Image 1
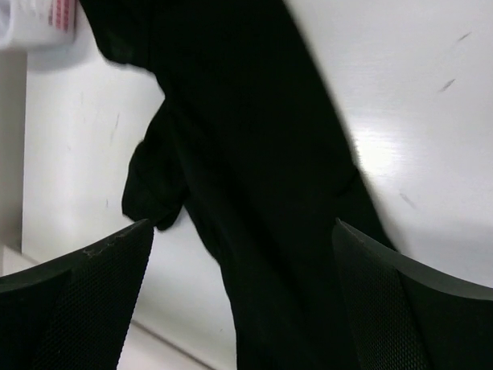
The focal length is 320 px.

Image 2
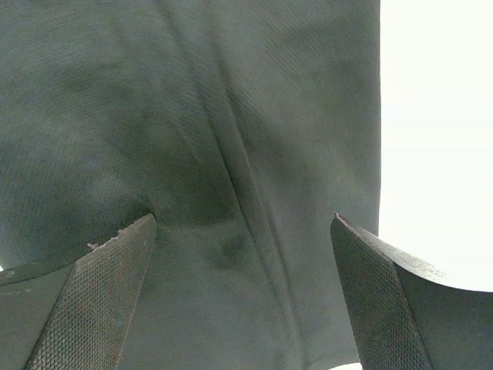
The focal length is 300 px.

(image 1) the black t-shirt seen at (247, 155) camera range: 13.0 inches
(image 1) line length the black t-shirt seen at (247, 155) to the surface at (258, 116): 1.6 inches
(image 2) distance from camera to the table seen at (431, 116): 7.4 inches
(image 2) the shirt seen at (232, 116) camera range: 5.4 inches
